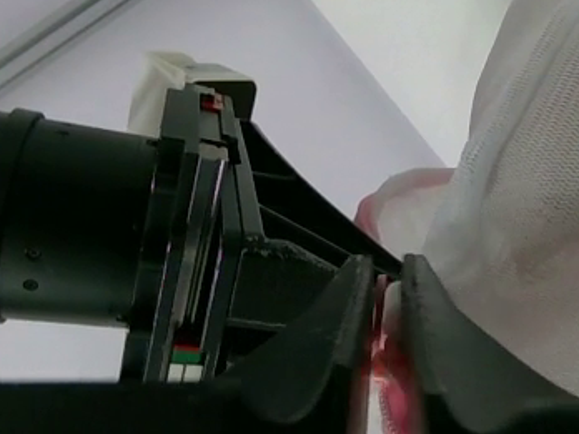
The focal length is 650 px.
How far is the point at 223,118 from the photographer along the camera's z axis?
20.7 cm

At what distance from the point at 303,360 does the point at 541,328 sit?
92 millimetres

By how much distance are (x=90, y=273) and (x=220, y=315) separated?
0.038 m

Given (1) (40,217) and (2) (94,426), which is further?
(1) (40,217)

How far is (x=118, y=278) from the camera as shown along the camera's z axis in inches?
6.86

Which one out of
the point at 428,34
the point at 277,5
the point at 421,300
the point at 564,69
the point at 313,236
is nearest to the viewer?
the point at 421,300

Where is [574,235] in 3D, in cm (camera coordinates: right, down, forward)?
(6.7, 0.5, 14.7)

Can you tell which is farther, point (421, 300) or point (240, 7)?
point (240, 7)

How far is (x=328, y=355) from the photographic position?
8.7 cm

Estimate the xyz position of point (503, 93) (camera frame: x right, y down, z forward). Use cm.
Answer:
(5.3, -3.1, 15.5)

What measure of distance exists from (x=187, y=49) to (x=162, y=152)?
24.61 inches

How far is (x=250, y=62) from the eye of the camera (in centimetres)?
74.4

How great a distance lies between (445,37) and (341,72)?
0.306 meters

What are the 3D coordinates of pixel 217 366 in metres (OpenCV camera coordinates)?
(-0.017, 0.037, 0.167)

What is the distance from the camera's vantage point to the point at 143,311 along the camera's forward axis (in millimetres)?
169

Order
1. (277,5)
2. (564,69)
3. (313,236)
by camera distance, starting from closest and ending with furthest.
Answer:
(564,69)
(313,236)
(277,5)

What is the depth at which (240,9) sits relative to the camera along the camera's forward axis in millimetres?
753

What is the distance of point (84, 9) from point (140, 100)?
1.715 feet

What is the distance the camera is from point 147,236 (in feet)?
0.538

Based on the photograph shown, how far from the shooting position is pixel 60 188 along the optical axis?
17.3 cm

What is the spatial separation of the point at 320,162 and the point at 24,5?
1.120 ft

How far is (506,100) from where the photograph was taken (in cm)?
15.2

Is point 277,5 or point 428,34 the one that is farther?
point 277,5
